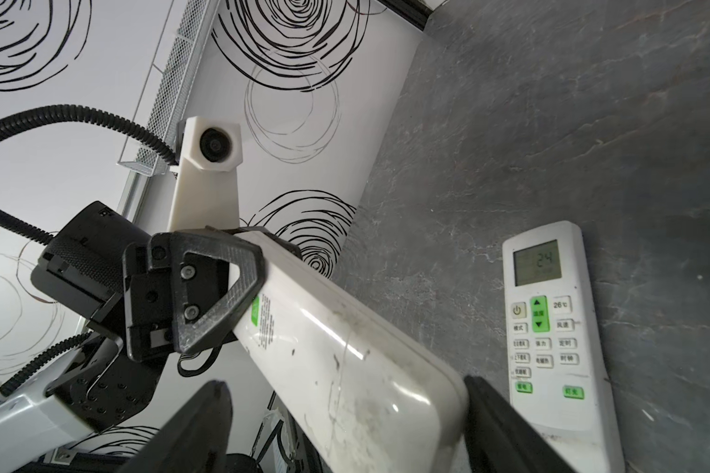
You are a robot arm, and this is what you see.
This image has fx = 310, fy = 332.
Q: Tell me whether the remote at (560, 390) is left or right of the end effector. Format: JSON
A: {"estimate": "right"}
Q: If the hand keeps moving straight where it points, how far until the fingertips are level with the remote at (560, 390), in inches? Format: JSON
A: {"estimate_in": 2.3}
